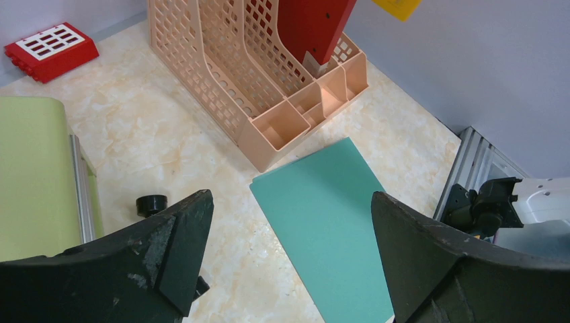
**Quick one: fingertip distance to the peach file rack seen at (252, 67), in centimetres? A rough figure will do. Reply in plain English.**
Looks like 40 cm.

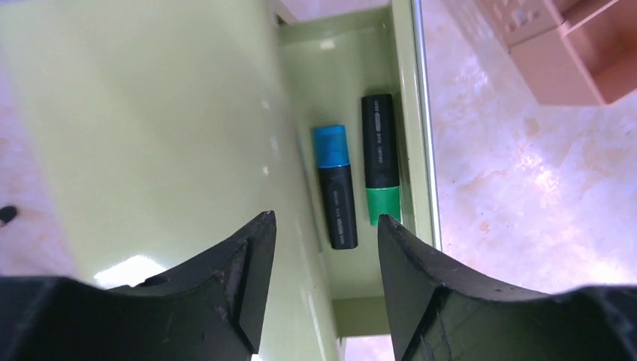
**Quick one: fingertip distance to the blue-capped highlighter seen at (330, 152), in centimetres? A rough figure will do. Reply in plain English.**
Looks like 12 cm.

